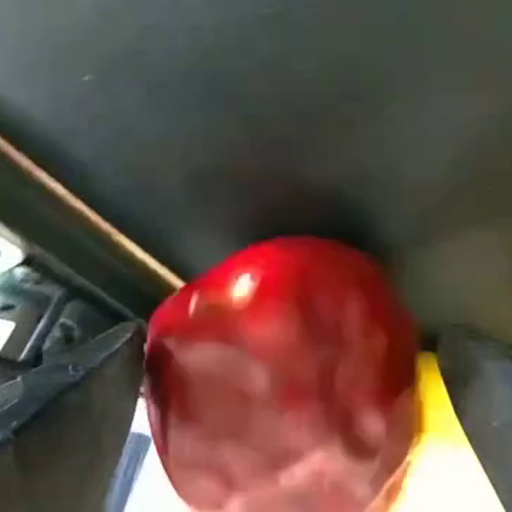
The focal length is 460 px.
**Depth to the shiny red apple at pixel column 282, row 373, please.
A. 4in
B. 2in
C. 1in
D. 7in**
A

